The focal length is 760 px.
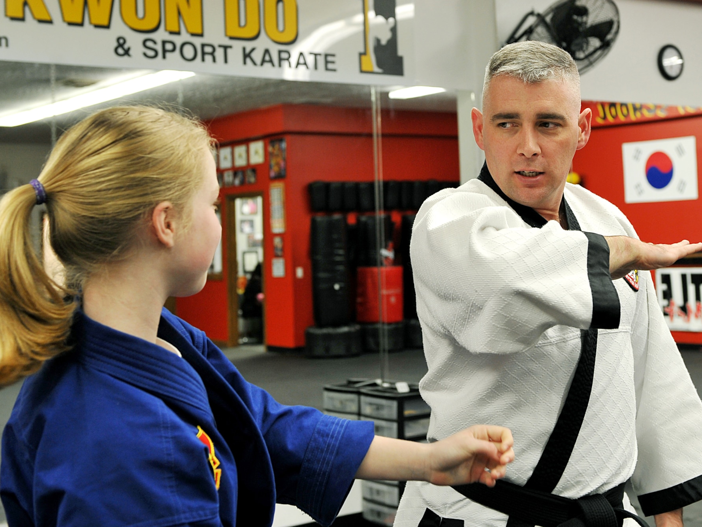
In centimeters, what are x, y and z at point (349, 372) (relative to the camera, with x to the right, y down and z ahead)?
(-2, 85, 590)

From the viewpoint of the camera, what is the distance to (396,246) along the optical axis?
8.17m

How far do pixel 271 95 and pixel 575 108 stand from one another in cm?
422

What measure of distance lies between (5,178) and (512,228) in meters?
3.07

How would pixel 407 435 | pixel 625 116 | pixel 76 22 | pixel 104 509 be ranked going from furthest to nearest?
1. pixel 625 116
2. pixel 407 435
3. pixel 76 22
4. pixel 104 509

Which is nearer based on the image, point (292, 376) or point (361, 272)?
point (292, 376)

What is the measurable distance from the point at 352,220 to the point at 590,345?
287 inches

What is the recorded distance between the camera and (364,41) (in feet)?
12.3

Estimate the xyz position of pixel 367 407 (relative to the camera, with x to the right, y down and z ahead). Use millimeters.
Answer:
(87, 740, 3889)

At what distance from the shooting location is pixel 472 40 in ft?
13.4

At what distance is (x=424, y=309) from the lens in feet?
4.08

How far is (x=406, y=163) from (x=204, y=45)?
13.8 ft

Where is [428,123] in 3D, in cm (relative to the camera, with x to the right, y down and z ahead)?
(57, -103, 556)

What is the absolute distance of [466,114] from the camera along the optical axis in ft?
13.6

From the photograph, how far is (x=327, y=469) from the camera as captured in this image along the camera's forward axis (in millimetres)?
1082

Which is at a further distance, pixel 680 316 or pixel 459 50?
pixel 680 316

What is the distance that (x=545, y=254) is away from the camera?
100cm

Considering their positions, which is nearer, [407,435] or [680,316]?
[407,435]

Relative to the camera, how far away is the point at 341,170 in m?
7.75

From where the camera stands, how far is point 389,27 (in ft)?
12.5

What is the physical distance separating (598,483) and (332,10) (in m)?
2.96

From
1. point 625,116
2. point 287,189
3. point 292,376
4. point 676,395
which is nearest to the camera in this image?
point 676,395

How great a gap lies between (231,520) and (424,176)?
6.96 meters
